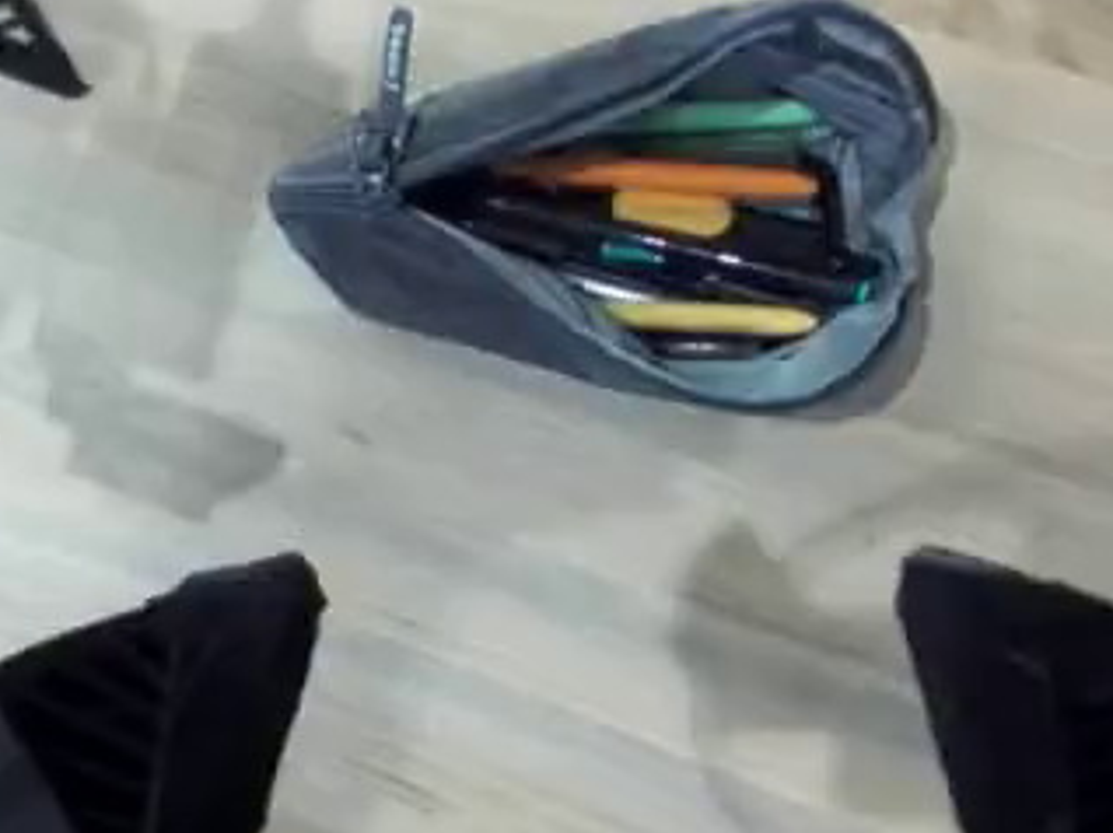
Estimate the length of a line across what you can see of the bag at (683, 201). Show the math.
Actual size ≈ 22.2 cm
Edge pixels: (271, 201), (929, 201)
Apparent size = 929 - 271 = 658 px
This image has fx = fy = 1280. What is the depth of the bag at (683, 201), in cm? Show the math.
Depth = focal length * actual size / apparent size = 1280 * 22.2 / 658 = 43.2 cm
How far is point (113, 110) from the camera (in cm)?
52.3
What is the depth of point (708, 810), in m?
0.48
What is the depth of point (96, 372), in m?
0.53
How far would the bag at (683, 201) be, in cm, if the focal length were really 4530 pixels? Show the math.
Depth = focal length * actual size / apparent size = 4530 * 22.2 / 658 = 152.8 cm
